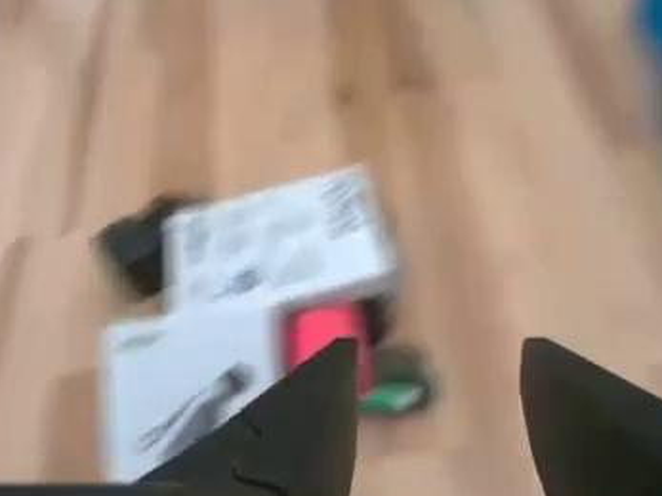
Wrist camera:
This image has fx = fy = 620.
<question>Would you say point (384, 109) is behind point (144, 260), depth-wise, from the camera's view? (Y/N)</question>
<answer>Y</answer>
<question>Find the depth of point (519, 124).</question>
<answer>about 42.5 cm</answer>
<question>camera to point (269, 451) longer than camera to point (363, 193)? (Y/N)</question>
<answer>N</answer>
<question>How do point (245, 424) and point (161, 363) compare, which is closer to the camera?</question>
<answer>point (245, 424)</answer>
<question>Based on this photo, what's the distance between point (519, 124) and point (144, 260)?</question>
<answer>about 26.3 cm</answer>
